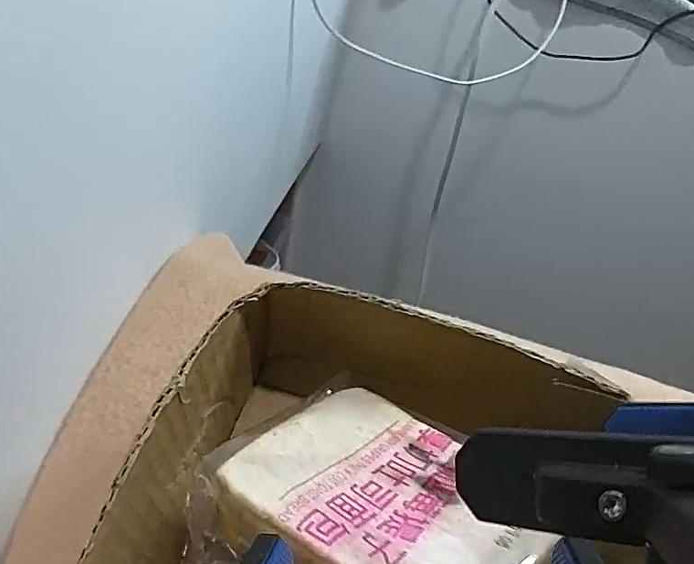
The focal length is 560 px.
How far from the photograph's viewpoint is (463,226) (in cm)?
71.9

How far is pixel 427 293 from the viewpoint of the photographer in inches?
31.42

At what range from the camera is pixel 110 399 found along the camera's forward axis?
0.235m

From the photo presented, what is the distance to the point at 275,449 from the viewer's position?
17.1cm

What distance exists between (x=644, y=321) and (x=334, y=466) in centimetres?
70.8

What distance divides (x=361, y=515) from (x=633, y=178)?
608 mm

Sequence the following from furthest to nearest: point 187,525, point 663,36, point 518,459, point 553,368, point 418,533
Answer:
point 663,36, point 553,368, point 187,525, point 418,533, point 518,459

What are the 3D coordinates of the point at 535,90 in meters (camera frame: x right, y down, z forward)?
(0.202, -0.223, 0.586)

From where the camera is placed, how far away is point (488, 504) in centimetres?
9.7

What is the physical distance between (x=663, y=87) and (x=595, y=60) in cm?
9.0

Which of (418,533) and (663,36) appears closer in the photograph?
(418,533)

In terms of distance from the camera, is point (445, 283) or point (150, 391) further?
point (445, 283)

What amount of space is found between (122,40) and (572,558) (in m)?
0.225

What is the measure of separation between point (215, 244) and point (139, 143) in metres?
0.105

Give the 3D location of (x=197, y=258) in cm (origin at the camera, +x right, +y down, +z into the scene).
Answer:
(-8.6, -1.6, 31.7)

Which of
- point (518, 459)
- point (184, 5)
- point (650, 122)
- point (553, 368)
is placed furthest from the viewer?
point (650, 122)

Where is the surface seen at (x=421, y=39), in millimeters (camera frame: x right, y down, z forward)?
(73, -273, 585)

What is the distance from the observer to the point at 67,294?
0.212 m

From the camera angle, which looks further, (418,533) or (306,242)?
(306,242)

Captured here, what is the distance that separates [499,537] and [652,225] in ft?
2.027

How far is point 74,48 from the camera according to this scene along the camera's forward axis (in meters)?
0.167

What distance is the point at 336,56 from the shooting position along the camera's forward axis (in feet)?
1.919

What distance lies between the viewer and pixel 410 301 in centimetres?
81.3
